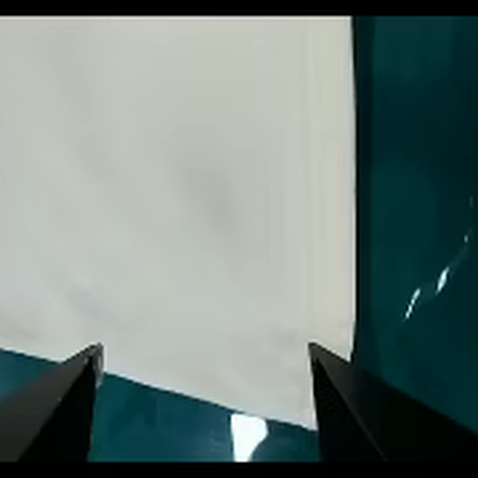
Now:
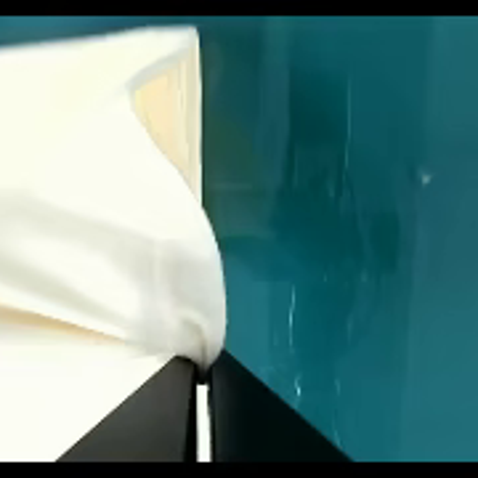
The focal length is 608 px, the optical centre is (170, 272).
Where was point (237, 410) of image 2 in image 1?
on the gripper
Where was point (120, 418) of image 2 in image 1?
on the gripper
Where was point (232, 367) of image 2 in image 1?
on the gripper
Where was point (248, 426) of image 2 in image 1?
on the gripper
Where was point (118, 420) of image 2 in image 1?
on the gripper
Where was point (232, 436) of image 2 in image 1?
on the gripper
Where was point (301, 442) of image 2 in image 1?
on the gripper
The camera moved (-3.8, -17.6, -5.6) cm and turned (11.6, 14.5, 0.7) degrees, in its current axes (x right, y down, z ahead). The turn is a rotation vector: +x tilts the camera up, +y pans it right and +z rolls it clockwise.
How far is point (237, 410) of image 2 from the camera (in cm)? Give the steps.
In image 1: it moves with the camera, so can't triangulate
Depth by eye ≈ 12.3 cm
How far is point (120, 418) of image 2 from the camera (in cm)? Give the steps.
In image 1: it moves with the camera, so can't triangulate
Depth by eye ≈ 12.0 cm
